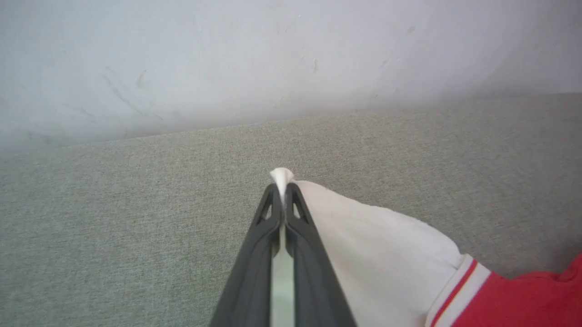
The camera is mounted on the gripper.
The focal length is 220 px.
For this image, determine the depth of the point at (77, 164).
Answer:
roughly 8.7in
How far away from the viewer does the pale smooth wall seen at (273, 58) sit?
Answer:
roughly 11.4in
